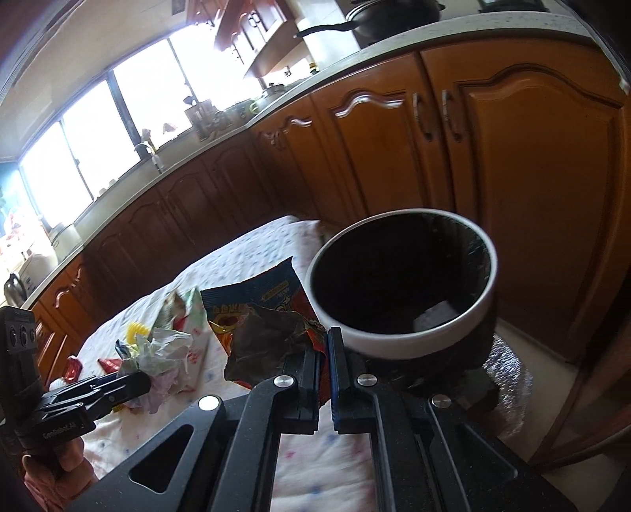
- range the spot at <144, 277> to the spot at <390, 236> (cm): 168.5
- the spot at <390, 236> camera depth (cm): 31.7
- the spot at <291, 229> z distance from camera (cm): 44.6
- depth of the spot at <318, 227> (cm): 47.0
